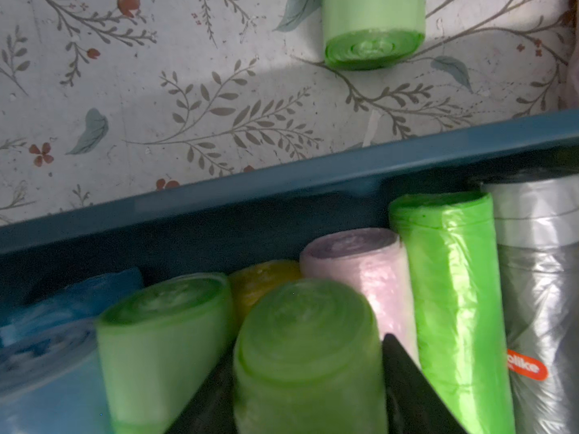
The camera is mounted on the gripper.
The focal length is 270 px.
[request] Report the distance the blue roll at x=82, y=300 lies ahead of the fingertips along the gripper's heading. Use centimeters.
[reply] 1.8 cm.
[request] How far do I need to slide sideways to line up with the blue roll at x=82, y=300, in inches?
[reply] Left 3.7 in.
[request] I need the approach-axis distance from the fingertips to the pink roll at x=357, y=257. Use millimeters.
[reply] 22 mm.
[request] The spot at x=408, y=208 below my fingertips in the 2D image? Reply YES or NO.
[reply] NO.
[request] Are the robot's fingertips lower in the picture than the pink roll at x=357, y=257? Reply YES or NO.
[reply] YES.
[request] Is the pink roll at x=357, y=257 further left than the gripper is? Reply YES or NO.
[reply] NO.
